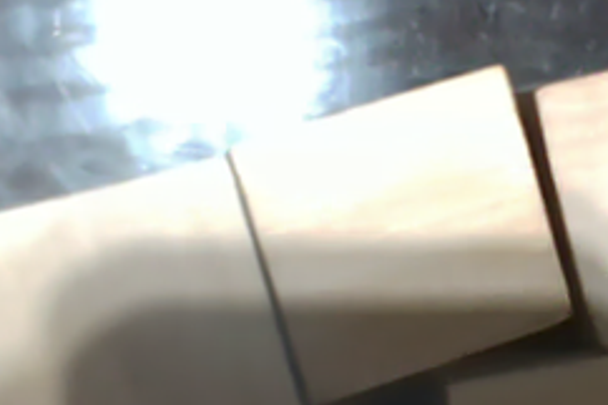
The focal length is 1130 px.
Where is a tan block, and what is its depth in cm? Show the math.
Pixel: (395, 205)
Opposite edges: (272, 277), (538, 193)
Size in pixels = √((538 − 272)² + (277 − 193)²) = 279 px
Physical size ≈ 4.9 cm
Distance = focal length × physical size / size in pixels = 1130 × 4.9 / 279 = 19.8 cm
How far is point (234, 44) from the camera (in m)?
0.236
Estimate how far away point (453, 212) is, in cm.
19.9
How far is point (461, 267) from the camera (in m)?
0.200
